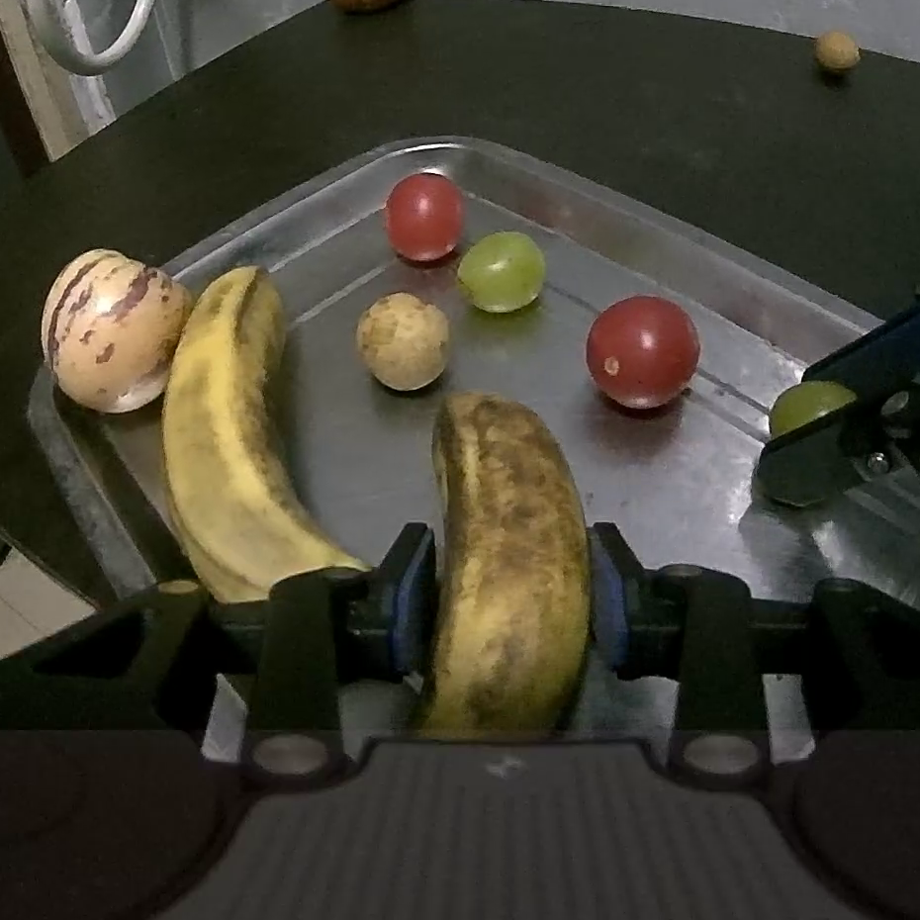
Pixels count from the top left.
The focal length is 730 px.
Operator: How wide must the gripper open to fit around the small tan round fruit @ <402, 335>? (in m) Answer in a sentence.
Robot: I'd say 0.026 m.
Operator: From the camera, how far is the small tan round fruit @ <402, 335>? (in m) Answer in a sentence.
Robot: It's 0.202 m away.
